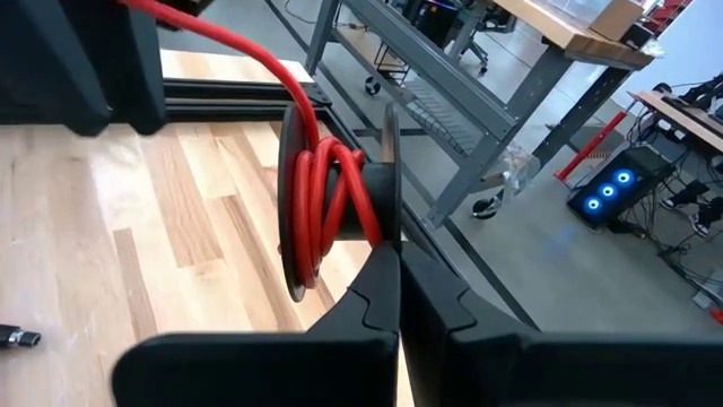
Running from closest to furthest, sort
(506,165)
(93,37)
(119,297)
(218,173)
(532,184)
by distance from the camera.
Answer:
(93,37)
(119,297)
(218,173)
(506,165)
(532,184)

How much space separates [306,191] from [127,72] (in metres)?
0.080

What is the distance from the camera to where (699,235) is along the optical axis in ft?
9.805

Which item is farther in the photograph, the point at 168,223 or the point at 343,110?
the point at 343,110

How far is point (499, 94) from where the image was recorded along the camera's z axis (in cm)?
352.4

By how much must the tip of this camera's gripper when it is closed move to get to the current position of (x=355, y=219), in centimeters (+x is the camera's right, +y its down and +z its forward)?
(-1.2, -1.2, 0.7)

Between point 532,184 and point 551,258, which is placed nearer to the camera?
point 551,258

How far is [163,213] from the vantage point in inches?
14.88

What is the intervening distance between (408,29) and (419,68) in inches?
6.55

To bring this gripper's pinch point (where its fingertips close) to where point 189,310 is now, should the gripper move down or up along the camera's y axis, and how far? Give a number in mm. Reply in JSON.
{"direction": "down", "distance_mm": 78}

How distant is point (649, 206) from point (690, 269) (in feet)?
1.628

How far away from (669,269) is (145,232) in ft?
10.250

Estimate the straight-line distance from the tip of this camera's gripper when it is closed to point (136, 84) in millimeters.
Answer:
107

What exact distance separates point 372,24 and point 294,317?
5.037 ft

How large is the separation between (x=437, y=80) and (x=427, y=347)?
140.0 centimetres

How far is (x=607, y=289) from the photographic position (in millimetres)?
2001

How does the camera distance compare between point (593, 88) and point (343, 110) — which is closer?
point (593, 88)

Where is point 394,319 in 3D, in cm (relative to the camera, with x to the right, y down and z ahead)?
(0.6, 2.0, 6.2)

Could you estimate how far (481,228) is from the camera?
1948 mm

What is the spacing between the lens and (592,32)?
3.501ft

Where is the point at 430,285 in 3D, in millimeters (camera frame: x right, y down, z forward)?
(15, 18, 76)

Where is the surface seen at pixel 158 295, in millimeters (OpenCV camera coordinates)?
(-177, 84, 319)

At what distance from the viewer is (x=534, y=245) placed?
2.022 m

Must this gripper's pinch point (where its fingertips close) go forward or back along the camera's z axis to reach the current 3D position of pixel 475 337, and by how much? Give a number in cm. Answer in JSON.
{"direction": "back", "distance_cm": 5.3}

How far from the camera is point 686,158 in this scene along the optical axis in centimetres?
233.2

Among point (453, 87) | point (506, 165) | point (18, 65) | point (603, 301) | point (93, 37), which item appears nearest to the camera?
point (18, 65)

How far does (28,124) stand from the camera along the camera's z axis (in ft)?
1.285
